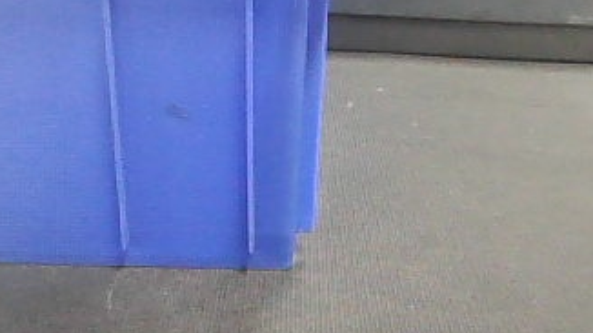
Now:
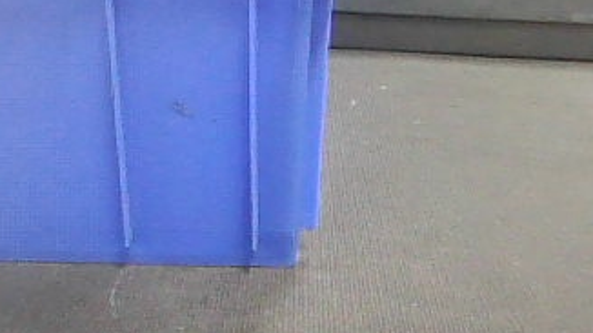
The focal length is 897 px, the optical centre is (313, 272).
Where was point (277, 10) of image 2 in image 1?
[274, 13]
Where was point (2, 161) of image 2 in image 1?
[0, 163]
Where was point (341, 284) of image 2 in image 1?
[338, 286]
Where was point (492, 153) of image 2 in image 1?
[488, 155]
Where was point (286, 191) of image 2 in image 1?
[283, 194]
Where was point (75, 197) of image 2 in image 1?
[73, 199]
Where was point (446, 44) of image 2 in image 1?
[443, 46]
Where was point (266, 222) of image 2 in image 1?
[263, 225]
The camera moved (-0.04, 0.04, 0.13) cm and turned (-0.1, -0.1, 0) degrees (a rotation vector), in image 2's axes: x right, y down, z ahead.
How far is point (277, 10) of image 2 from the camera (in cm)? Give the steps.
In image 1: (274, 13)
Lens distortion: small
Without the rotation = (274, 13) rotated by (0.1, 0.1, 0) degrees = (276, 11)
Parallax in x = 276 − 277 = -1 px, too small to triangulate
Depth ≈ 42.4 cm
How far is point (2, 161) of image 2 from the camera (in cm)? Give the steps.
In image 1: (0, 163)
Lens distortion: small
Without the rotation = (0, 163) rotated by (0.1, 0.1, 0) degrees = (2, 161)
Parallax in x = 2 − 2 = 0 px, too small to triangulate
Depth ≈ 44.8 cm
